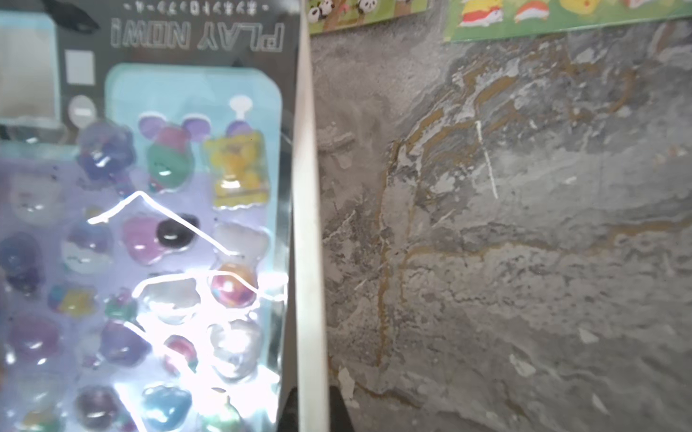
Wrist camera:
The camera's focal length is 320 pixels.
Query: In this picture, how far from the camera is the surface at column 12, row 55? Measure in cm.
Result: 8.3 cm
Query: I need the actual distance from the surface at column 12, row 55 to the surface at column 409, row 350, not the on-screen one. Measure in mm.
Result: 149 mm
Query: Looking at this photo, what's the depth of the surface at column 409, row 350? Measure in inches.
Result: 4.5 in
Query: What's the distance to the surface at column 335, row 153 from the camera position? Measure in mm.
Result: 139 mm
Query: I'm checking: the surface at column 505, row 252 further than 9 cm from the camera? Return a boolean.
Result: true
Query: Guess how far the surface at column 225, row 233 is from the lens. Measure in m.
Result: 0.090 m
